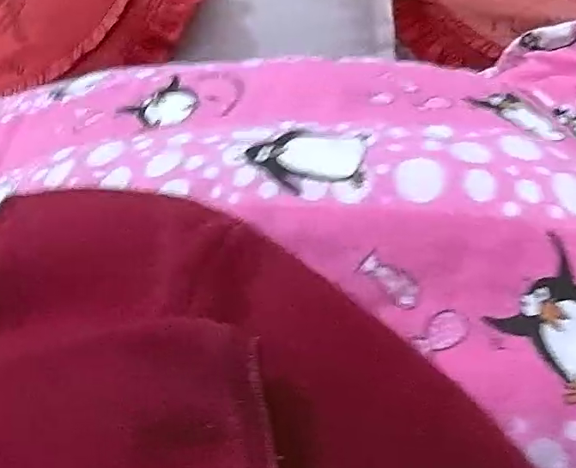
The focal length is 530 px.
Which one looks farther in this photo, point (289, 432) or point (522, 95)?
point (522, 95)

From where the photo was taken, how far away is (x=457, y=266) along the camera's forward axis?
0.590ft

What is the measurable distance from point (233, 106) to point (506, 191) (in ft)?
0.49

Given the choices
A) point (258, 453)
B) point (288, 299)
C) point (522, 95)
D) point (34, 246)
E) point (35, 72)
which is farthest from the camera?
point (35, 72)

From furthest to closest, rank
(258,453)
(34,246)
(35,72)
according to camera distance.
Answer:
(35,72) → (34,246) → (258,453)

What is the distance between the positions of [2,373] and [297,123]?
16.8 cm

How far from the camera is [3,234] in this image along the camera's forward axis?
0.19 m

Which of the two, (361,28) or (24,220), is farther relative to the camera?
(361,28)

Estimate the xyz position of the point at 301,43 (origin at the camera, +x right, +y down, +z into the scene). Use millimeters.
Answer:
(16, -224, 591)

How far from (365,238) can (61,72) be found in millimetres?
503

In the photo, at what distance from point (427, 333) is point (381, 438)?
0.05 m

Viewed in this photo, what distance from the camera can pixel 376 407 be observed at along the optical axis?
14.5cm

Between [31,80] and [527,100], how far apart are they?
53.7cm

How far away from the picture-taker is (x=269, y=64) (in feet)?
1.01

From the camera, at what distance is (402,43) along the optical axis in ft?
2.17

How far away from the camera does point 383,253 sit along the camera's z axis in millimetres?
186

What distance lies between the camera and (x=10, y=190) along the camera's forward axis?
0.27m

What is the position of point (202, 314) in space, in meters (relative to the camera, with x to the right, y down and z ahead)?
(-0.026, 0.024, 0.160)

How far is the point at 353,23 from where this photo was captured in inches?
23.88

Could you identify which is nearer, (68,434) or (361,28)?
(68,434)

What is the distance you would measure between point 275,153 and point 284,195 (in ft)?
0.09

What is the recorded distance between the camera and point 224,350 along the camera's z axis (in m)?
0.14

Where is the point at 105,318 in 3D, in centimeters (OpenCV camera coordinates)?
(-6.1, 2.6, 16.8)
